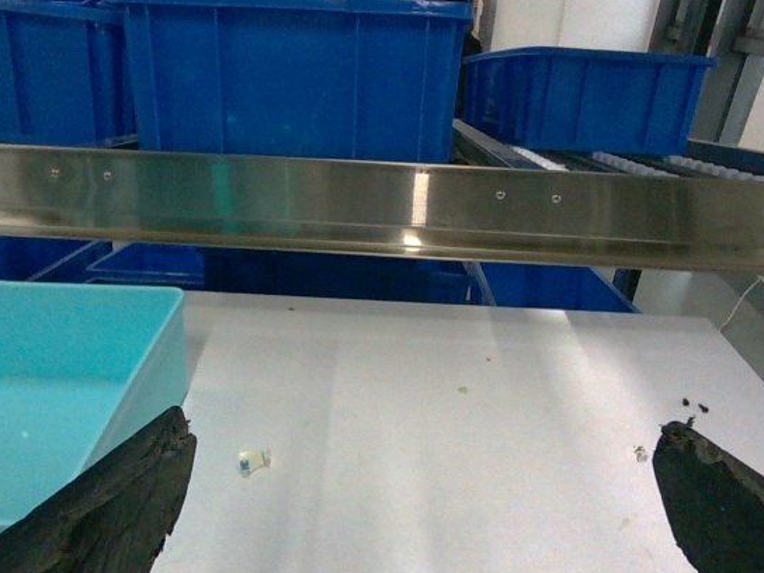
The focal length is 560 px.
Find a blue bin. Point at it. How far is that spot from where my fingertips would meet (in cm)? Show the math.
Where the fingertips would meet: at (422, 427), depth ≈ 10.1 cm
Blue bin: at (229, 76), depth ≈ 55.9 cm
Ahead = object depth - fingertip depth = 55.9 - 10.1 = 45.8 cm
Right of the fingertips ≈ -15.2 cm
Down from the fingertips ≈ -24.6 cm
Straight-line distance = √(ahead² + right² + down²) = √(45.8² + (-15.2)² + (-24.6)²) = 54.2 cm
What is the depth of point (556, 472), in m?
0.457
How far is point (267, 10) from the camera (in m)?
0.533
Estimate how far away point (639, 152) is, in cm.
103.9
